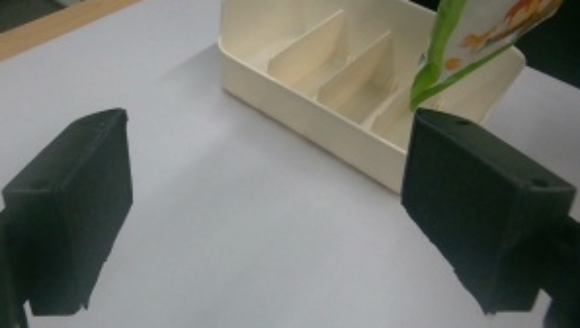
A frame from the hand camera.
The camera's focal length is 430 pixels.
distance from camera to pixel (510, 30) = 29.4 cm
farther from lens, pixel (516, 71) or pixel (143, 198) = pixel (516, 71)
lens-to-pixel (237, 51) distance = 41.2 cm
